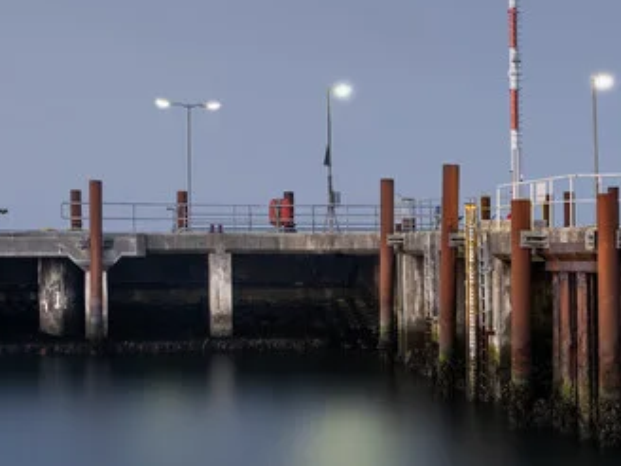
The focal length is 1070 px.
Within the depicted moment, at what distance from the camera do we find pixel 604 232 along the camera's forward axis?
21.5m

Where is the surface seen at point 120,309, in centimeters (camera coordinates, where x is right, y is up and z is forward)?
(-816, -330, 4881)

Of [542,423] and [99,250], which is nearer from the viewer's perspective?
[542,423]

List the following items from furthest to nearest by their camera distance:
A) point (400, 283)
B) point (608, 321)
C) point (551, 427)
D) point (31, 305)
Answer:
point (31, 305) → point (400, 283) → point (551, 427) → point (608, 321)

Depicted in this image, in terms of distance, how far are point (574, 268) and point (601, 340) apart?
1.89m

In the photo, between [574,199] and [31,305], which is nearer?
[574,199]

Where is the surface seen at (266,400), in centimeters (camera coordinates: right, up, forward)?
(-130, -529, 3496)

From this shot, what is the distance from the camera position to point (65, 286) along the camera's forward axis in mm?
43394

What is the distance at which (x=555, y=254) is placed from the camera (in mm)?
23803

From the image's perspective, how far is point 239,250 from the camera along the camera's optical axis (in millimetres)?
40625

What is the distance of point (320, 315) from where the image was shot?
46.9m

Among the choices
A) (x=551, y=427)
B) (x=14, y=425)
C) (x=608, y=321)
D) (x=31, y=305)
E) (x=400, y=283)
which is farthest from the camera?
(x=31, y=305)

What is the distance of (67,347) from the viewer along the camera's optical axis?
43.0 metres

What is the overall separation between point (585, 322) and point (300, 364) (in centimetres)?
1958

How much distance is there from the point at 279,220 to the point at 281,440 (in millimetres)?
15396

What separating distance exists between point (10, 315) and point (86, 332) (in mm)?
6409

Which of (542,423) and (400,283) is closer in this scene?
(542,423)

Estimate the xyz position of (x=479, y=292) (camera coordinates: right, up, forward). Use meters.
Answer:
(4.52, -1.58, 28.12)

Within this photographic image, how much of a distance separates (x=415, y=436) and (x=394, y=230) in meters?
12.4

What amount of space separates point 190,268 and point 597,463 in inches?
1191

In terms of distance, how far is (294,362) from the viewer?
41687mm

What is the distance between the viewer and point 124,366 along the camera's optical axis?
40.7 metres

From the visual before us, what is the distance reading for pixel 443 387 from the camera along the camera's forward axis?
1309 inches
